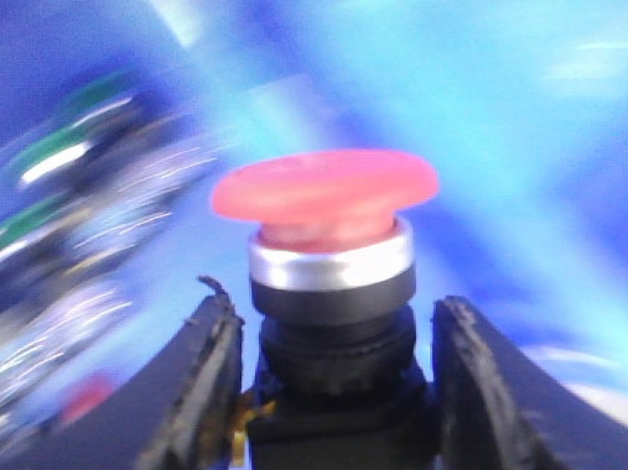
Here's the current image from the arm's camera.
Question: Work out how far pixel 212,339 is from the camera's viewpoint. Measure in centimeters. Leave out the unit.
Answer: 8.9

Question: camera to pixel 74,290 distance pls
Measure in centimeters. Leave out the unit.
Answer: 32.5

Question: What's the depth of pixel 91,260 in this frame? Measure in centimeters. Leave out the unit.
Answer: 32.9

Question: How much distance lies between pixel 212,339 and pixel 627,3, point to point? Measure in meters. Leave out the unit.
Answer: 0.438

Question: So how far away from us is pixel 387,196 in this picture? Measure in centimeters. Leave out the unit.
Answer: 8.7

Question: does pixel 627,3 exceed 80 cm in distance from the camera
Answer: Nope

